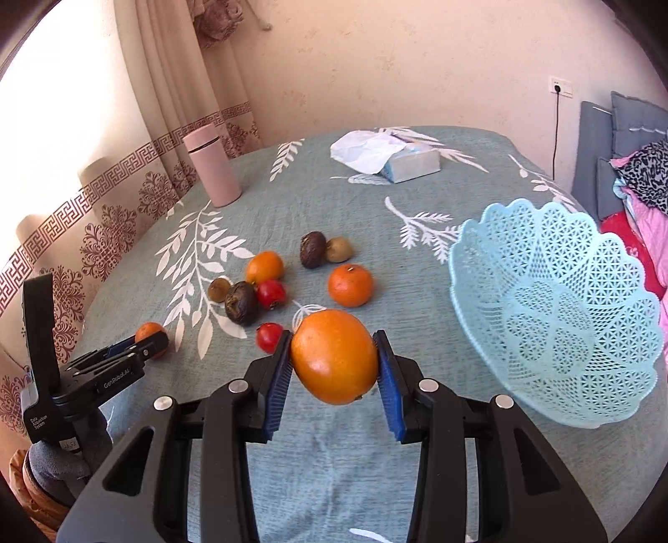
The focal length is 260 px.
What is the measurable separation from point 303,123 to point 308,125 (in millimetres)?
25

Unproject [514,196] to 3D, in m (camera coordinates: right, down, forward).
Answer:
(0.267, -0.112, 0.290)

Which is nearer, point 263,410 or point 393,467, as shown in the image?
point 263,410

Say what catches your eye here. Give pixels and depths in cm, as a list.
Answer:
- smooth orange (334, 362): 9.5 cm

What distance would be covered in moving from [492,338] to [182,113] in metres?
0.893

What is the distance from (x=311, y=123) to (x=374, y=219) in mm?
932

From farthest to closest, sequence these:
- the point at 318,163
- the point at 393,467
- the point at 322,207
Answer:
the point at 318,163 > the point at 322,207 > the point at 393,467

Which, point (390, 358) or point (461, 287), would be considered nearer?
point (390, 358)

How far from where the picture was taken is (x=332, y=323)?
10.3 centimetres

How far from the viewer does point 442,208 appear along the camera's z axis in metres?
0.302

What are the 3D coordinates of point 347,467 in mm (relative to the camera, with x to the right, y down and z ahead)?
(10, 123, 130)

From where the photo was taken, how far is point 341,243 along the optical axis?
26.4cm

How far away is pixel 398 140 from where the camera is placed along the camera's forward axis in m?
0.350

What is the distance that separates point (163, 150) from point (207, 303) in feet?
1.739

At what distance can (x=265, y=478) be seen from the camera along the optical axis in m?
0.131

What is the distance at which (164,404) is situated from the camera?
0.199 ft

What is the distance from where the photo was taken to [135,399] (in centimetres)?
18.7

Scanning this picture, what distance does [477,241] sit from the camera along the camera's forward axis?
0.196 metres
